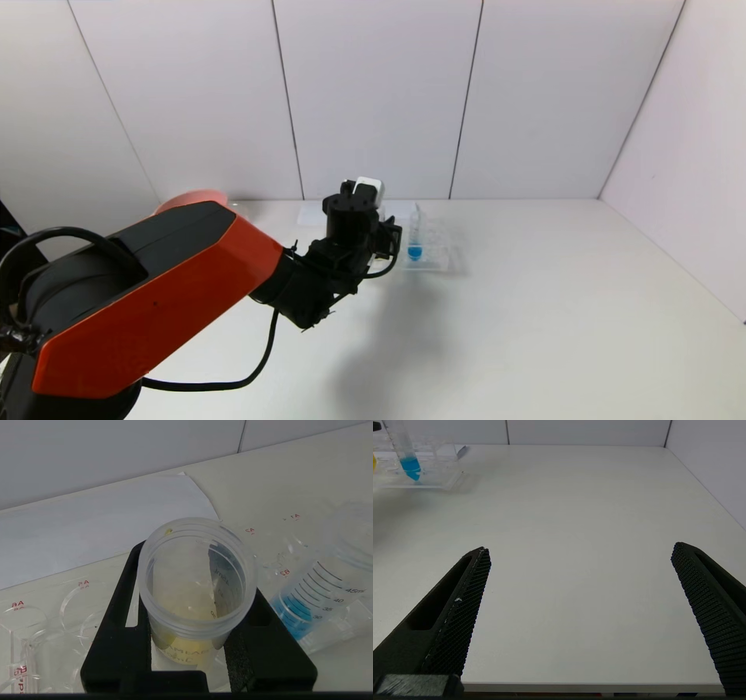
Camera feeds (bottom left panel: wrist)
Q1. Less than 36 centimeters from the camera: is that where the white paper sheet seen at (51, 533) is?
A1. yep

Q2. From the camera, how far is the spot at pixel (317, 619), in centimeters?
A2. 13.9 centimeters or so.

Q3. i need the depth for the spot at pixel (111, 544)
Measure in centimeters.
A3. Maybe 24.8 centimeters.

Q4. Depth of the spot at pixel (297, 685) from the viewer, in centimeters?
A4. 6.8 centimeters, roughly.

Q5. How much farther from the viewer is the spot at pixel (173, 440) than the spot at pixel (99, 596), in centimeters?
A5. About 9.8 centimeters further away.

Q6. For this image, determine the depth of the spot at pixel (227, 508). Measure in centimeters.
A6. Close to 29.2 centimeters.

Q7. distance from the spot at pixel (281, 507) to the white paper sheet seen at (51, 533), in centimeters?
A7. 25.7 centimeters or so.

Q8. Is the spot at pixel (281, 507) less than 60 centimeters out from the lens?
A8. yep

